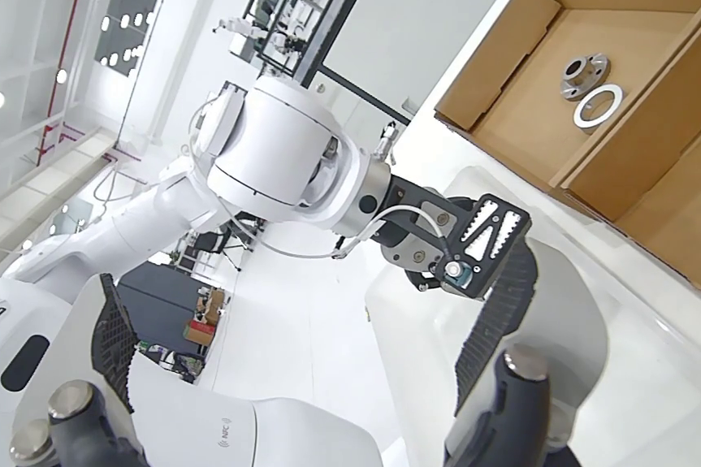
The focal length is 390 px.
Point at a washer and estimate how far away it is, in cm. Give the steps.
Position in the image: (586, 104)
Edges: (578, 126), (618, 85)
Apparent size = sqrt((618 - 578)**2 + (126 - 85)**2) = 57 px
Physical size ~ 5.2 cm
Distance from the camera = focal length * physical size / apparent size = 390 * 5.2 / 57 = 35.6 cm
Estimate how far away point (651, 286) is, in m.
0.281
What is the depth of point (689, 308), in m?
0.252
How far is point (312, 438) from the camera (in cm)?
49.2
